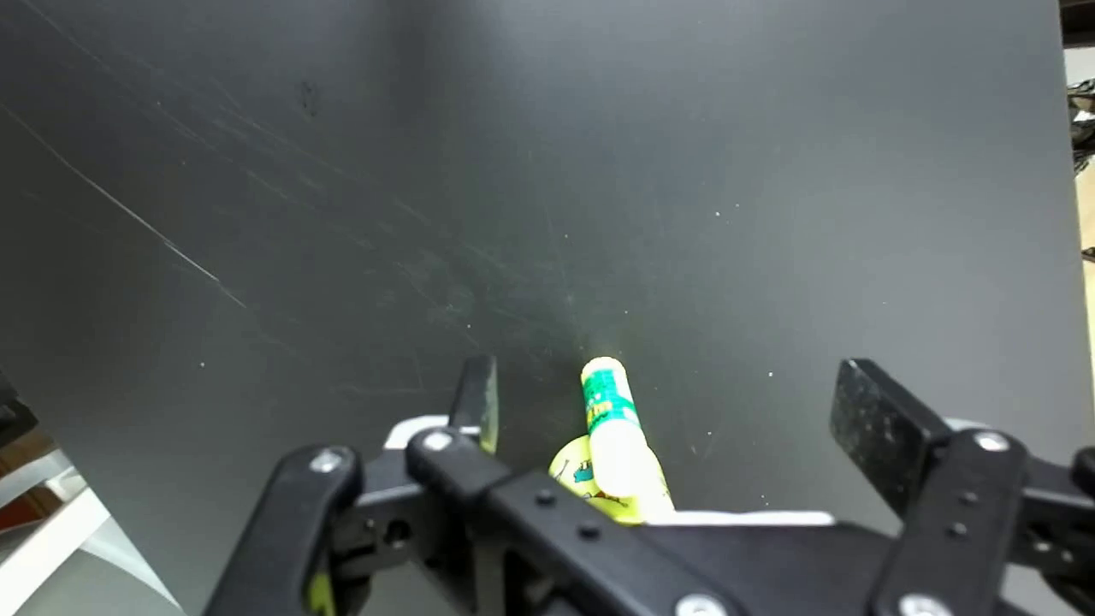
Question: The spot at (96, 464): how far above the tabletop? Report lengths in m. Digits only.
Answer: 0.00

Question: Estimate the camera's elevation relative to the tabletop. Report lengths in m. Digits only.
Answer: 0.39

